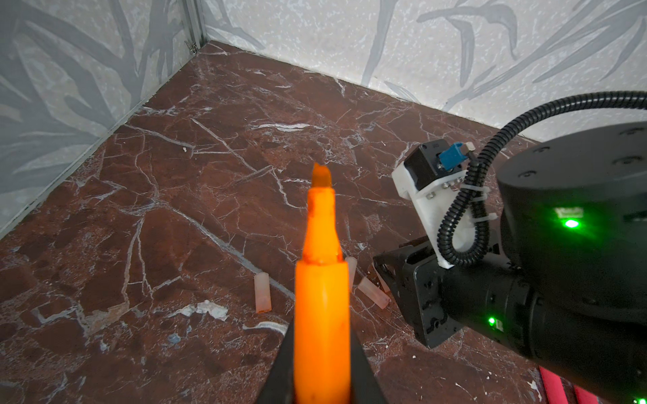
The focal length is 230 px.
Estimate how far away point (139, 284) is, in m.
0.230
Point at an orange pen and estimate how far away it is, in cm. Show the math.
Position in the image: (322, 310)
Endpoints: (295, 283), (348, 283)
Size in pixels = 348 − 295 = 53 px
True size ≈ 1.4 cm
Distance = focal length × true size / size in pixels = 230 × 1.4 / 53 = 6.1 cm
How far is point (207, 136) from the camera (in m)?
0.348
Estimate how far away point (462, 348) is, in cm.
25.7
